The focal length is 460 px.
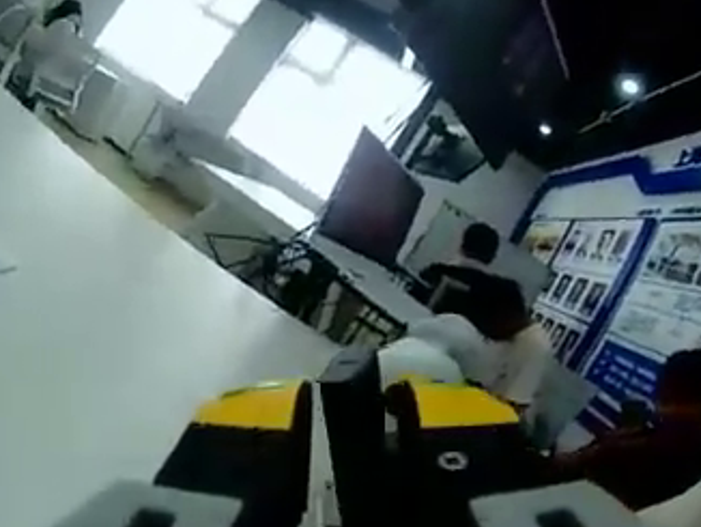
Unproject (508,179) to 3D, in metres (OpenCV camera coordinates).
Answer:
(1.691, -0.853, 4.572)

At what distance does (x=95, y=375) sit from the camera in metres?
0.292

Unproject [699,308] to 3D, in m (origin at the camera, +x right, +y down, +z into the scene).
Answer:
(1.543, 0.281, 1.578)

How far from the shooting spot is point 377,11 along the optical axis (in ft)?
13.029

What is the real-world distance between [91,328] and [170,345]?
8.9 centimetres

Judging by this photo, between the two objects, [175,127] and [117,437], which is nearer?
[117,437]

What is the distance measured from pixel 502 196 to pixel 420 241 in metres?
2.105

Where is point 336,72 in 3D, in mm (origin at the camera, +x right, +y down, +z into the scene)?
(-147, -2012, 4490)

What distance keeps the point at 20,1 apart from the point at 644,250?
3819 mm

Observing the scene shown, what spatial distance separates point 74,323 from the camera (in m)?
0.325

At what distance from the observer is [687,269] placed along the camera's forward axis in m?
1.794

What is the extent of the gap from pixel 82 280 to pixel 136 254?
0.531 ft

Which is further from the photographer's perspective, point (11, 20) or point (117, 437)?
point (11, 20)

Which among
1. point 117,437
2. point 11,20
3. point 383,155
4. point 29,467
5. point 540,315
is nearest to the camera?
point 29,467

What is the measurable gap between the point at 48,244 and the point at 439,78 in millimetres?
742

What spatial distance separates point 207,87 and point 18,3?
2.804 metres

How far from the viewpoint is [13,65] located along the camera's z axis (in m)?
2.118

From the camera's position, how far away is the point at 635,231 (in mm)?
2433

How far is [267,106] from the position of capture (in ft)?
14.677

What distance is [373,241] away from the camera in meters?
1.010

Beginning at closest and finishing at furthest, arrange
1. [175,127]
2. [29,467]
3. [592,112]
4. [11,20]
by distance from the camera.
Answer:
[29,467]
[11,20]
[592,112]
[175,127]

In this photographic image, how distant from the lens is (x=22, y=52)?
85.50 inches

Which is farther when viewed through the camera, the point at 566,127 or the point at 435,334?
the point at 566,127
